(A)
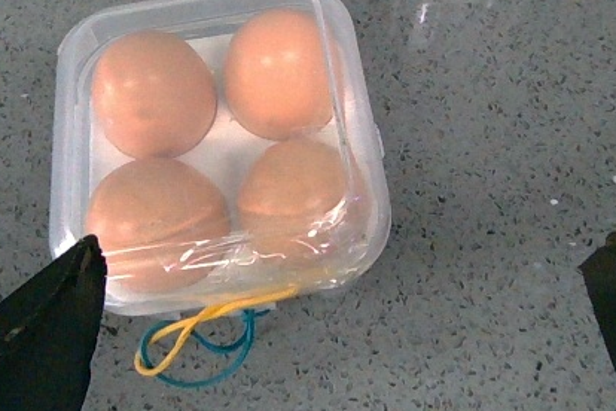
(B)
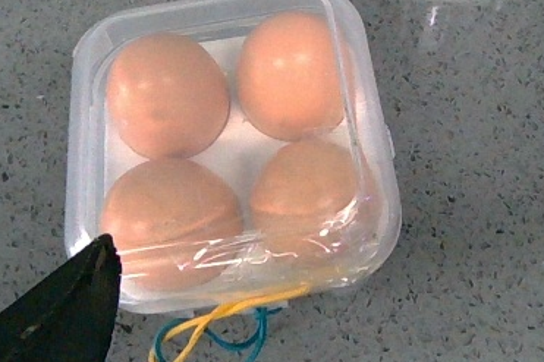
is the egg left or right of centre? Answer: left
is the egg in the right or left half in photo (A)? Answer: left
